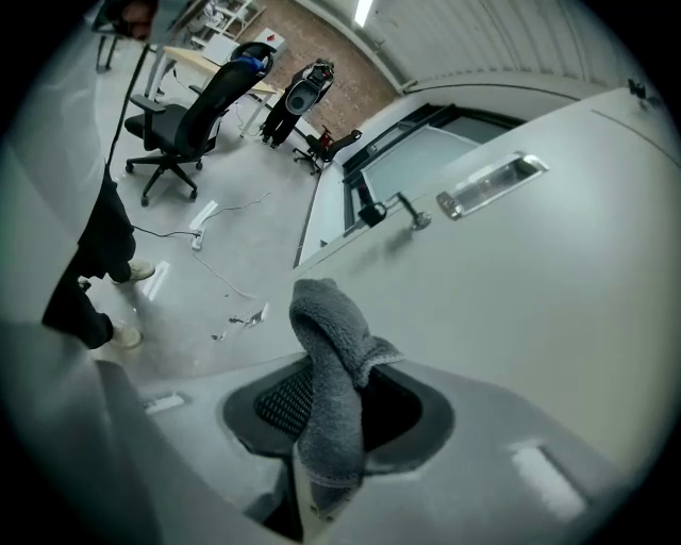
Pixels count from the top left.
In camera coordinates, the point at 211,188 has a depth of 1.078m.
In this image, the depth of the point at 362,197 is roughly 2.335m.
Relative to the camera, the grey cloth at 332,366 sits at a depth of 0.082m.
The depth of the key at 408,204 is 0.128m.
